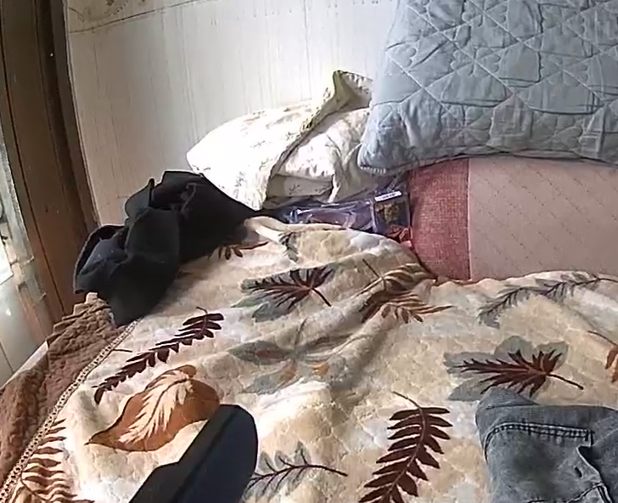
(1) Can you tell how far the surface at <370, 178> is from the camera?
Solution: about 825 mm
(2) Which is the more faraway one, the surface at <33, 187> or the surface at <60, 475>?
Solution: the surface at <33, 187>
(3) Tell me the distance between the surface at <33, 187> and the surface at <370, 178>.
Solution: about 813 mm
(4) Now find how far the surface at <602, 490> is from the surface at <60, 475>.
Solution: about 508 mm
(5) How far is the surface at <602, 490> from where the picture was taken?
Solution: about 308 mm
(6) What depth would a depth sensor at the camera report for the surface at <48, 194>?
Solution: about 1159 mm
